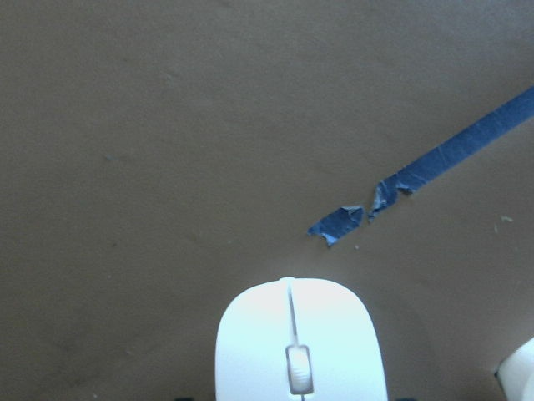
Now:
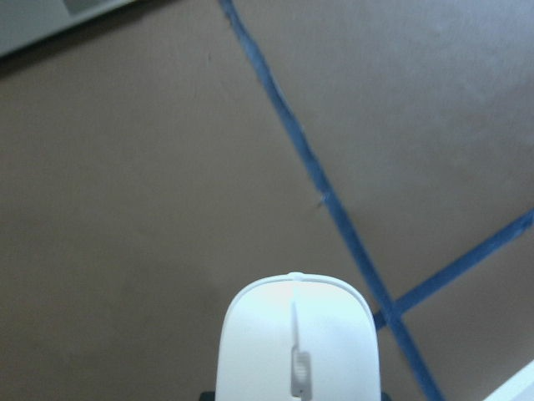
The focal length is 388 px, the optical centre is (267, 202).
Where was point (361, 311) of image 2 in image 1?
moved
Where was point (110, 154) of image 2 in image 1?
out of view
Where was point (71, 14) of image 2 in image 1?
out of view
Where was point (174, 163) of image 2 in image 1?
out of view
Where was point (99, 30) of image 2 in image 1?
out of view
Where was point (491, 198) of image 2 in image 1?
out of view
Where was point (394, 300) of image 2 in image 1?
out of view
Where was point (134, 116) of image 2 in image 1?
out of view
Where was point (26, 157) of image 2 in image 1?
out of view
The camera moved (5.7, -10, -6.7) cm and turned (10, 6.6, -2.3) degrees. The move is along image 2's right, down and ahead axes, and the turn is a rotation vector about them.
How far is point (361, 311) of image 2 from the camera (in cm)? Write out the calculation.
Same point in image 1: it moved, so can't triangulate
Estimated depth ≈ 14.2 cm
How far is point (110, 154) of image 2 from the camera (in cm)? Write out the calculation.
Same point in image 1: out of view, so can't triangulate
Estimated depth ≈ 22.6 cm
